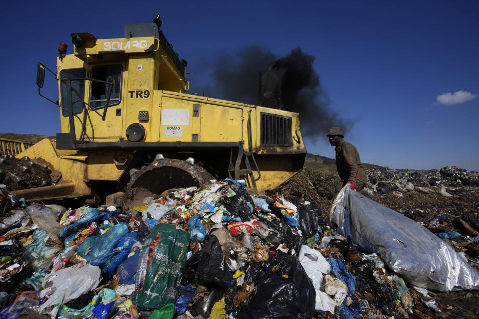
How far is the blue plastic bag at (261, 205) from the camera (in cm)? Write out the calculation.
Edge pixels: (252, 197), (271, 211)
Actual size ~ 32.9 cm
Size in pixels = sqrt((271 - 252)**2 + (211 - 197)**2) = 24 px
Focal length ~ 240 px
Depth = focal length * actual size / size in pixels = 240 * 32.9 / 24 = 329.0 cm
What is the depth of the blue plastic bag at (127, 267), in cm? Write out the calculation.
Edge pixels: (136, 251), (130, 284)
Actual size ~ 32.3 cm
Size in pixels = sqrt((136 - 130)**2 + (284 - 251)**2) = 34 px
Depth = focal length * actual size / size in pixels = 240 * 32.3 / 34 = 228.0 cm
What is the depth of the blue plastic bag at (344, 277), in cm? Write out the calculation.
Edge pixels: (328, 258), (355, 288)
Actual size ~ 40.9 cm
Size in pixels = sqrt((355 - 328)**2 + (288 - 258)**2) = 40 px
Depth = focal length * actual size / size in pixels = 240 * 40.9 / 40 = 245.4 cm
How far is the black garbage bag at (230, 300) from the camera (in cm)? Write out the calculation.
Edge pixels: (231, 285), (229, 313)
Actual size ~ 24.9 cm
Size in pixels = sqrt((231 - 229)**2 + (313 - 285)**2) = 28 px
Depth = focal length * actual size / size in pixels = 240 * 24.9 / 28 = 213.4 cm
